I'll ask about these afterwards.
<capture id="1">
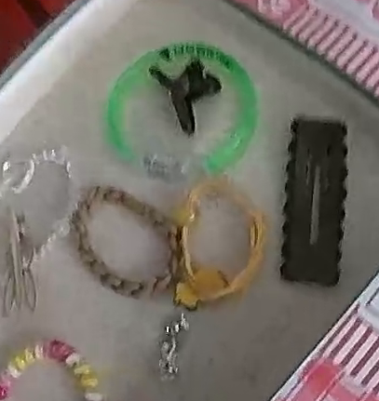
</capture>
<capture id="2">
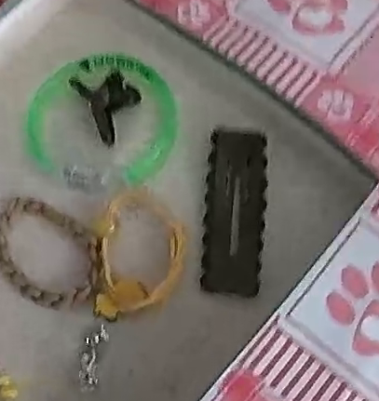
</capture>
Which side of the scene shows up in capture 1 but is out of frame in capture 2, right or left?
left
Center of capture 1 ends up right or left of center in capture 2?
left
